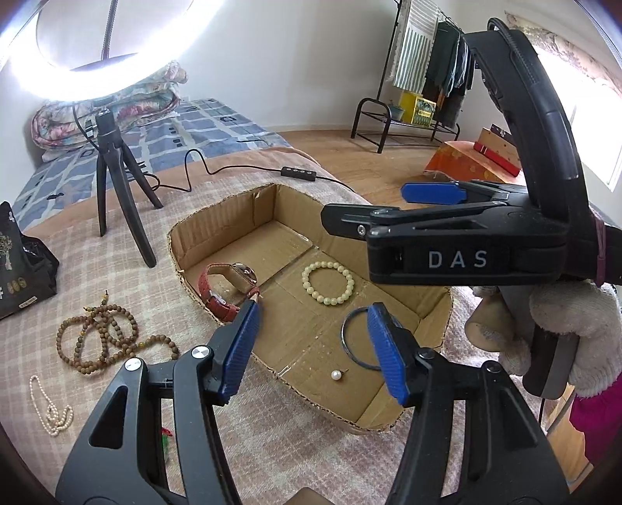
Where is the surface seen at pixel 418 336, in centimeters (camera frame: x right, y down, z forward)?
(11.0, 9.4, 21.7)

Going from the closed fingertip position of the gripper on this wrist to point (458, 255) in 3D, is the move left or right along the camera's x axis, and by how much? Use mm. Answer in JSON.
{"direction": "right", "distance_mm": 51}

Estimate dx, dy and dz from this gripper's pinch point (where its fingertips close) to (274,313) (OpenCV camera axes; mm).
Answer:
(-37, 34, 102)

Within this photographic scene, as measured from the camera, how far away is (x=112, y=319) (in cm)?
17.9

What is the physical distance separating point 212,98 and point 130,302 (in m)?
1.502

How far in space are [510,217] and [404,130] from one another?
264.5 centimetres

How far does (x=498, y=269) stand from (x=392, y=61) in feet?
6.422

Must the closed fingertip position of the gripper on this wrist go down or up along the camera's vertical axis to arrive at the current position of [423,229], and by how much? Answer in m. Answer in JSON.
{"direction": "up", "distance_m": 0.040}

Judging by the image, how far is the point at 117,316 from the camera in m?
0.190

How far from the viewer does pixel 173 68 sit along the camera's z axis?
25.35 inches

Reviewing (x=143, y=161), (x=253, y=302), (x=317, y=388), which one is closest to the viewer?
(x=253, y=302)

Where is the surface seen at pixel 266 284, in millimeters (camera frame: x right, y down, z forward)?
(-49, 43, 256)

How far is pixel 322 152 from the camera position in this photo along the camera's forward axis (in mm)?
1463

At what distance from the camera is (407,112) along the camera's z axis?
5.643ft

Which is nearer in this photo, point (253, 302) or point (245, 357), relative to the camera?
point (245, 357)

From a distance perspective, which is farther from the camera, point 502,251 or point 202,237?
point 202,237

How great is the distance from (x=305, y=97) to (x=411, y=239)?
189.7 centimetres

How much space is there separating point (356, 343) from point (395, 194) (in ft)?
3.688

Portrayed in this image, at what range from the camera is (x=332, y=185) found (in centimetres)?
45.2

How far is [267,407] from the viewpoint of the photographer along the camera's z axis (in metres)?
0.166

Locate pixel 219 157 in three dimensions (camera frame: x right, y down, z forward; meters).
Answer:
(-0.209, -0.198, 0.488)

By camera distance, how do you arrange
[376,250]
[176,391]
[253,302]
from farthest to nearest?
[253,302] > [376,250] > [176,391]

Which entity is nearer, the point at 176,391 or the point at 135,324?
the point at 176,391

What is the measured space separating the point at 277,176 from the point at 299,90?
1485 millimetres

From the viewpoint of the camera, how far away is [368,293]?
0.263 meters

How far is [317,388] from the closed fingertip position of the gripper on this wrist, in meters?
0.101

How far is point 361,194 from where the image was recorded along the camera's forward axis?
112.9cm
